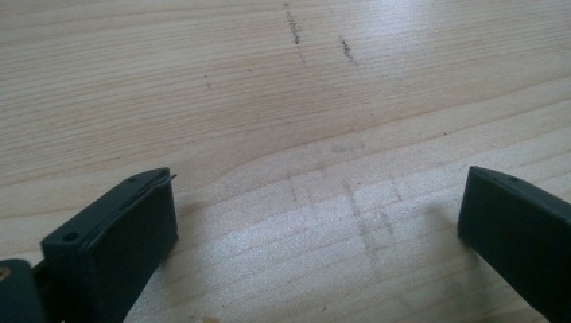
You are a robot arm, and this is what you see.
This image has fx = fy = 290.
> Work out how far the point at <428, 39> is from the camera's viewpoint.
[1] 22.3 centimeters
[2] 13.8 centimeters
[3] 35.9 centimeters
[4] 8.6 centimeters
[2]
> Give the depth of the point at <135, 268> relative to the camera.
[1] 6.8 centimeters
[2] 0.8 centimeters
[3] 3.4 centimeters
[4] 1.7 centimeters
[1]
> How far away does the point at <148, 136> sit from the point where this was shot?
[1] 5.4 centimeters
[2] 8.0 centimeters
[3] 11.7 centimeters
[3]
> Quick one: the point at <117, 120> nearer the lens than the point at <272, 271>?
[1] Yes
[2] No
[2]
